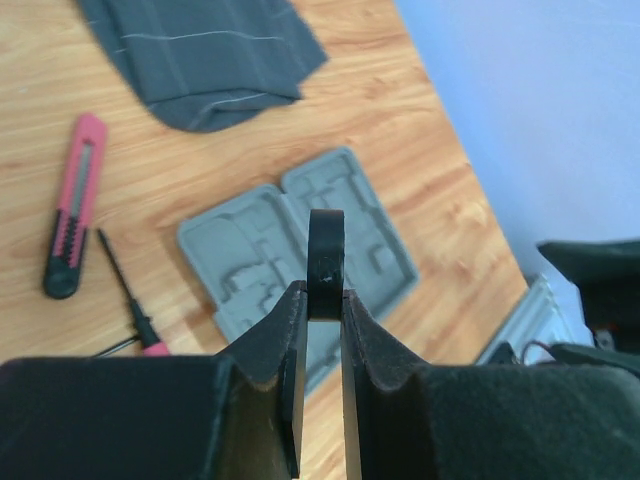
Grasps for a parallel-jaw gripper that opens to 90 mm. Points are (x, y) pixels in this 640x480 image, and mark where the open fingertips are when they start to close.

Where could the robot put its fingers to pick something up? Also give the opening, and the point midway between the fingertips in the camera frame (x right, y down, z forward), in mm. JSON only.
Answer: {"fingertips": [[118, 335], [161, 313]], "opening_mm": 37, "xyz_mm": [-155, 68, 325]}

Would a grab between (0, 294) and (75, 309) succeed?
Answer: No

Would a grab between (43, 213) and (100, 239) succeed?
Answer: Yes

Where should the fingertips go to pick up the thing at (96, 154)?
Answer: [[41, 196], [107, 208]]

